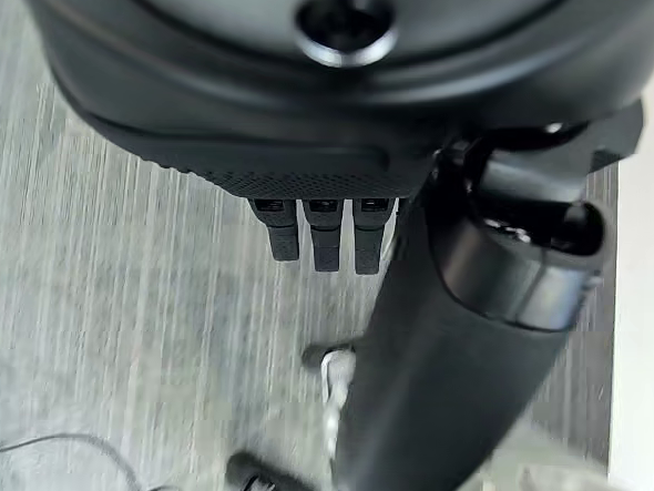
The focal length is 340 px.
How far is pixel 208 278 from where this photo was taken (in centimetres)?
60.4

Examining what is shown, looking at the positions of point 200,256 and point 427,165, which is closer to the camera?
point 427,165

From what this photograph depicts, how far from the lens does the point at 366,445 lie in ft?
0.252

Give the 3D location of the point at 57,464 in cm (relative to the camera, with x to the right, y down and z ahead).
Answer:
(-44.6, 36.4, 57.1)

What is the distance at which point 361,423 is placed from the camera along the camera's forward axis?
0.252 feet

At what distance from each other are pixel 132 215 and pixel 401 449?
648mm

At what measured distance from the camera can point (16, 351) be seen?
0.582 m

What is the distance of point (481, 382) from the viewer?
0.059 metres

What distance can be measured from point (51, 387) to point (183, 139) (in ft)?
2.351

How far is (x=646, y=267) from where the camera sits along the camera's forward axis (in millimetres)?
564

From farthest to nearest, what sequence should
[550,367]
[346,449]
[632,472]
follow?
[632,472] → [346,449] → [550,367]

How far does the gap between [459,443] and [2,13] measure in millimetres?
937

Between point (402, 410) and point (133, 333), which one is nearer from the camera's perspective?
point (402, 410)

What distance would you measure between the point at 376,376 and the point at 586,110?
0.207 ft

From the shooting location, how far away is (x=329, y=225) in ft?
0.552

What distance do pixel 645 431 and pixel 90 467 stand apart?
37.41 inches

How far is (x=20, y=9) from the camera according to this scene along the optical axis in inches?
24.76

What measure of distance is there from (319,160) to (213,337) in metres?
0.594

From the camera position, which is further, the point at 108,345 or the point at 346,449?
the point at 108,345

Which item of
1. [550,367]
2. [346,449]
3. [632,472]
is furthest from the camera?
[632,472]

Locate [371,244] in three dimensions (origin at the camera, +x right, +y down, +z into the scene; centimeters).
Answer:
(2.4, 0.0, 17.6)

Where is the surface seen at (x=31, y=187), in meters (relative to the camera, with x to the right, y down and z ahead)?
(-0.496, -0.096, 0.604)

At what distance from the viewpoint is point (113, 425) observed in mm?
580
